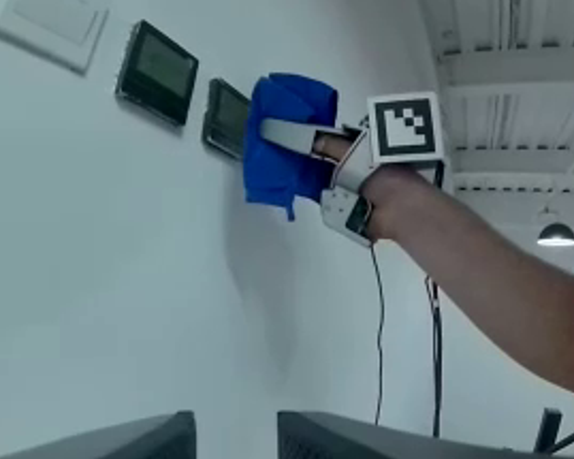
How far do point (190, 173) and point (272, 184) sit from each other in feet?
0.304

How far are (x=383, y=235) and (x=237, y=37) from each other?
1.093 ft

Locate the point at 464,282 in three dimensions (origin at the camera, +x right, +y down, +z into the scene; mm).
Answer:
(171, 49, 295)

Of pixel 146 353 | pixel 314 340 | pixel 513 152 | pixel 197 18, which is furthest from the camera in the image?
pixel 513 152

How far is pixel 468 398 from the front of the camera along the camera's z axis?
1706mm

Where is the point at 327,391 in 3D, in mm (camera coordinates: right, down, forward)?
(96, 350, 655)

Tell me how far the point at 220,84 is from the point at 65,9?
0.646 ft

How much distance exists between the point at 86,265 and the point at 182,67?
9.12 inches

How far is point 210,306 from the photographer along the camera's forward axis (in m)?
0.366

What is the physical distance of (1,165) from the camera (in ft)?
0.594

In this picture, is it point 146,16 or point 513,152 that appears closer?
point 146,16

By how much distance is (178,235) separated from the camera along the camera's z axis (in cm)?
32.9

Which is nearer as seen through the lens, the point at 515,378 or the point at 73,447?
the point at 73,447

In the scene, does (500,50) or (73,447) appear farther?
(500,50)

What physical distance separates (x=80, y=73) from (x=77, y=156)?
7.7 centimetres

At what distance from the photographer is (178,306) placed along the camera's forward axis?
0.325m

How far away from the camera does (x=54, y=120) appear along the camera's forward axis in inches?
8.55

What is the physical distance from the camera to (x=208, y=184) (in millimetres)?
369

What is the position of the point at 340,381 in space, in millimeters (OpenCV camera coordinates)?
(133, 353, 713)

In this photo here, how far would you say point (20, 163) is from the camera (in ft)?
0.637

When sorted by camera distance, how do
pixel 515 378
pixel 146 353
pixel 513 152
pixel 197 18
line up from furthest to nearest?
pixel 513 152 > pixel 515 378 > pixel 197 18 > pixel 146 353

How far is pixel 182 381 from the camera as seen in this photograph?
32.4 centimetres

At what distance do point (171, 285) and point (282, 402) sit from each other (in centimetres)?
31.4
